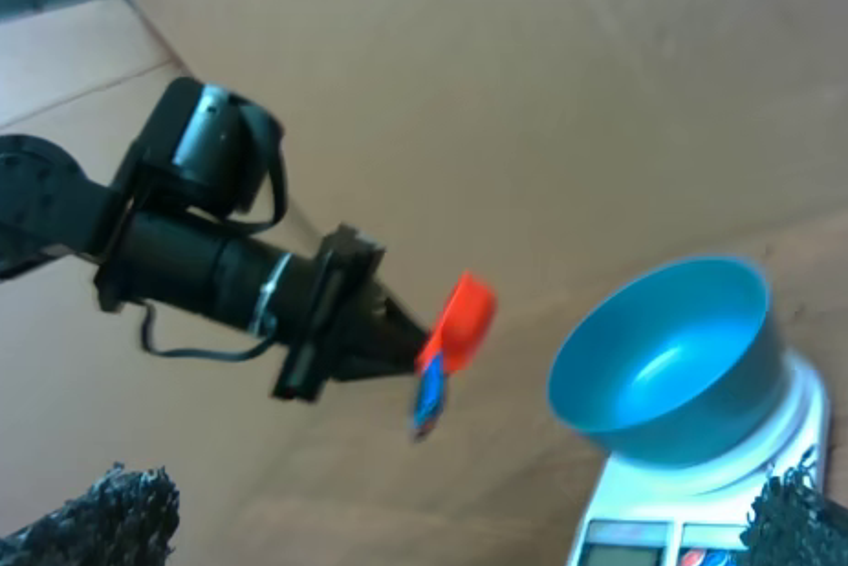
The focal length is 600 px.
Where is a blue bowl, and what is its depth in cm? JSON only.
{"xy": [669, 370], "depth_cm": 46.1}
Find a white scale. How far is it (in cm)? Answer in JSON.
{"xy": [665, 511], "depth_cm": 38.4}
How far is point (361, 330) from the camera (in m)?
0.340
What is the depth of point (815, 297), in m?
0.485
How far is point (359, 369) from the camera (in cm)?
35.2
